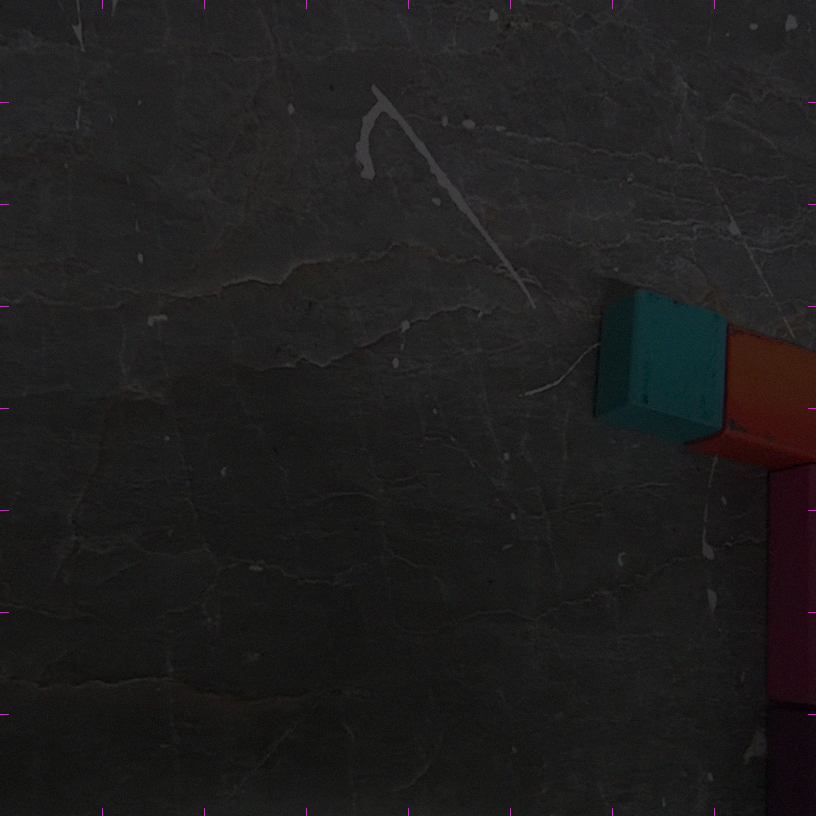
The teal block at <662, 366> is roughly 3.4cm across.
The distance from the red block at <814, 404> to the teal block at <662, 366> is 4.8cm.
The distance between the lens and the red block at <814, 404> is 19.9cm.
